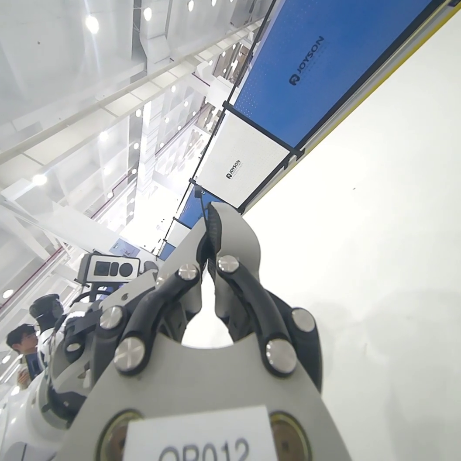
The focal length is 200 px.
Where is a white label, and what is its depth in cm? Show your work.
Position in the image: (239, 434)
Opposite edges: (127, 433), (271, 433)
Span in the image = 271 - 127 = 144 px
Physical span ≈ 3.4 cm
Distance = focal length * physical span / span in the image = 200 * 3.4 / 144 = 4.7 cm
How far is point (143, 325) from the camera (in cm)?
6.7
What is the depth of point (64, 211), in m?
3.510
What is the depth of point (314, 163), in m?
0.384
